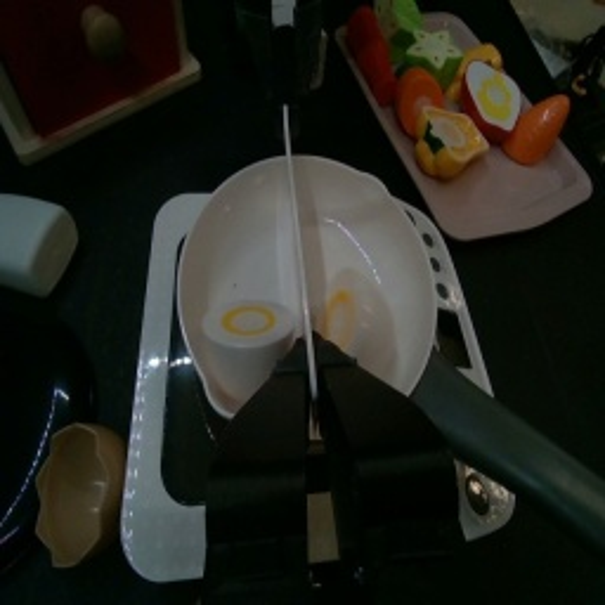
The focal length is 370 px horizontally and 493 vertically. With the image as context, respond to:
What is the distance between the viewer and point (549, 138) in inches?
12.10

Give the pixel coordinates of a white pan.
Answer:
[391, 249]

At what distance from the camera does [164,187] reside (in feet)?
0.85

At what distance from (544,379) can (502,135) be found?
16.6cm

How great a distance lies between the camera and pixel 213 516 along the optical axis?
0.228 feet

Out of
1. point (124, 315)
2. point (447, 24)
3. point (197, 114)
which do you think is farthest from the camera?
point (447, 24)

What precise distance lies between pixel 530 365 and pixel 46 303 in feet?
0.98

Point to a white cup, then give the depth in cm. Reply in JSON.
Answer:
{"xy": [29, 242], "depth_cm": 20.0}

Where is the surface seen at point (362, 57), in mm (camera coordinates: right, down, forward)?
(54, -168, 335)

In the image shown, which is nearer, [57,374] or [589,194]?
[57,374]

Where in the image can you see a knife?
(301, 258)

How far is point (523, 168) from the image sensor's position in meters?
0.31

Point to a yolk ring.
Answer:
(246, 317)

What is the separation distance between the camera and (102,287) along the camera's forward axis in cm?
22.3

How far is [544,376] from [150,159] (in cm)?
29.1

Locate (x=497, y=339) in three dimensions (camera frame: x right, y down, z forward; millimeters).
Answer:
(128, 18, 243)

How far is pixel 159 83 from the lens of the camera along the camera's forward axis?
295 mm

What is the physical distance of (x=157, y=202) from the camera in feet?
0.83

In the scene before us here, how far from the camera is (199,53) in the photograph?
320 mm

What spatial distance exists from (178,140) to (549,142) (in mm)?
304
